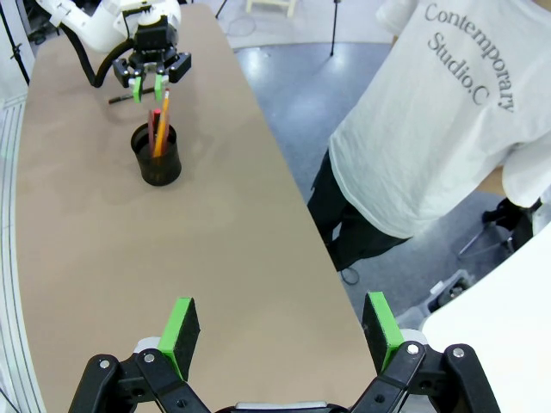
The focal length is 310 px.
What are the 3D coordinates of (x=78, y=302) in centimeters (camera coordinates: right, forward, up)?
(-34.8, 45.9, -15.8)

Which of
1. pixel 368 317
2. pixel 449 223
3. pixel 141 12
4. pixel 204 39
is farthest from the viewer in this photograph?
pixel 449 223

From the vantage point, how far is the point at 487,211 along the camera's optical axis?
1856mm

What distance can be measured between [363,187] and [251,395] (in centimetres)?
49.4

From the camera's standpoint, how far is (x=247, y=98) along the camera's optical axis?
71.0 centimetres

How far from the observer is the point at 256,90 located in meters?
1.993

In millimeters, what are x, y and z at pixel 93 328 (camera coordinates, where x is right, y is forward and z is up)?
(-313, 447, -198)

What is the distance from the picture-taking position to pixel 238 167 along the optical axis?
2.049 feet

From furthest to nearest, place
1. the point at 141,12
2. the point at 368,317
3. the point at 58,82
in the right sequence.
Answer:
the point at 58,82 → the point at 141,12 → the point at 368,317

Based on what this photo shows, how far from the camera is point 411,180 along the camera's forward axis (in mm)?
568

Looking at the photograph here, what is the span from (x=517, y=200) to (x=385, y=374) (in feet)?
1.756

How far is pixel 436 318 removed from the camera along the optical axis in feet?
1.813

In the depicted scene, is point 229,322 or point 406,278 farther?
point 406,278

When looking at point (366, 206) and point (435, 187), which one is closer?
point (435, 187)

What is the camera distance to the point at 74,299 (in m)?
0.459

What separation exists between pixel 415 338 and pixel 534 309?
33.44 inches

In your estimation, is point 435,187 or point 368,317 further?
point 435,187

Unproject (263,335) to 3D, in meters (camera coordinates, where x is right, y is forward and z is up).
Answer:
(-0.022, 0.496, -0.206)

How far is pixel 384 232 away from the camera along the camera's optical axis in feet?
2.486

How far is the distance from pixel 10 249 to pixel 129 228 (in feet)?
1.338

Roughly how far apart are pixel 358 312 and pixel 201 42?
136.0 cm

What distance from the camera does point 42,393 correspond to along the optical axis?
372mm

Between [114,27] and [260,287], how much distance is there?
22.22 inches
